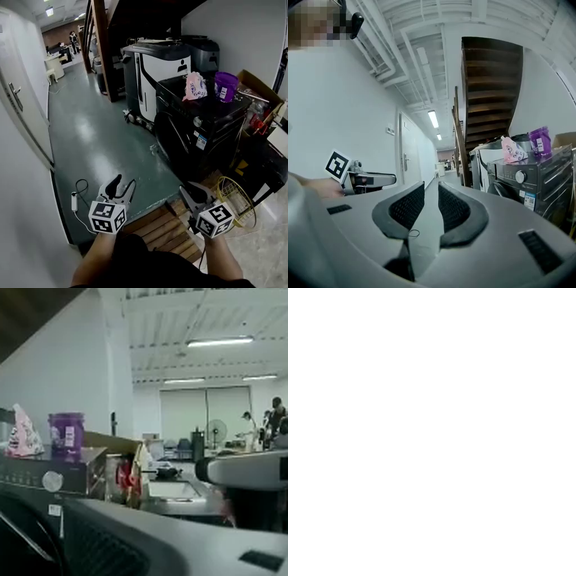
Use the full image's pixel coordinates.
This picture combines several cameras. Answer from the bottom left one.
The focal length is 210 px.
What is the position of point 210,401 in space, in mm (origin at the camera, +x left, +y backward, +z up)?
(-1875, -6549, 788)

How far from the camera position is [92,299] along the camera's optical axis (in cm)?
202.5

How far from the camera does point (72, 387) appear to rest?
200.4cm

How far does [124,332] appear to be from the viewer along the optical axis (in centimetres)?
276.9

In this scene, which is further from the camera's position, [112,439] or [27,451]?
[112,439]

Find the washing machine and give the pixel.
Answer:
[23,468]

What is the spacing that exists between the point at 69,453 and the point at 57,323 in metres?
1.77

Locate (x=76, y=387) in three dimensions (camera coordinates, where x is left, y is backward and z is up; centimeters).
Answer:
(63.2, -201.1, 43.0)

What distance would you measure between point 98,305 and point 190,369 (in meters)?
3.75

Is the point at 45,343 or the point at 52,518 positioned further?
the point at 45,343

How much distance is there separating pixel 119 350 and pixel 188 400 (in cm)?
414.2

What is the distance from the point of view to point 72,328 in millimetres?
1993

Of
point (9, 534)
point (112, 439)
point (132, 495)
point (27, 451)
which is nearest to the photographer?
point (9, 534)

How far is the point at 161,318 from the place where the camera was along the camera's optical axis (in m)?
3.29

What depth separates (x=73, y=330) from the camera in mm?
1995

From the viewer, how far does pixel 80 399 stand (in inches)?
79.53

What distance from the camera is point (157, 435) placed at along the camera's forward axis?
6645 mm

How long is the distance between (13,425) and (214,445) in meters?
6.77
